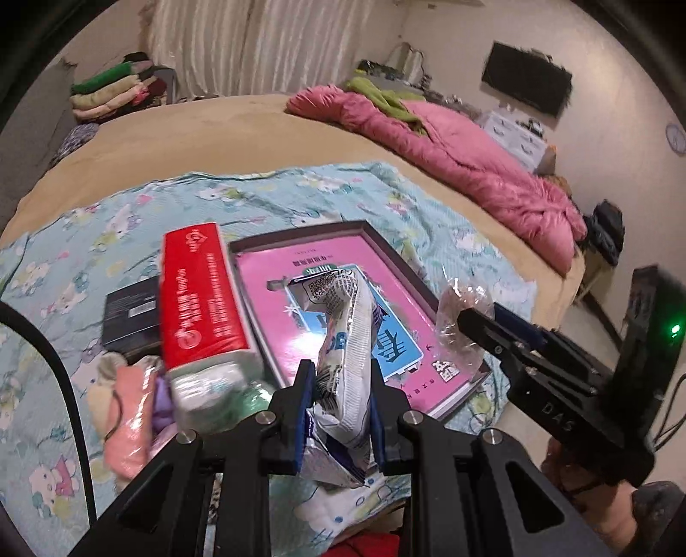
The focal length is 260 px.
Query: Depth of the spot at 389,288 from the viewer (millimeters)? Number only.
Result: 367
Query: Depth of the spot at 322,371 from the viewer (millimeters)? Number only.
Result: 103
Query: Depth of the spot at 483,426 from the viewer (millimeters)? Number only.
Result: 264
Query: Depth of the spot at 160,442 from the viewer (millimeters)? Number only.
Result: 147
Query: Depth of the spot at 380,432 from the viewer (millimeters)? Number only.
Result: 74
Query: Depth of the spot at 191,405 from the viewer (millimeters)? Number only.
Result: 138
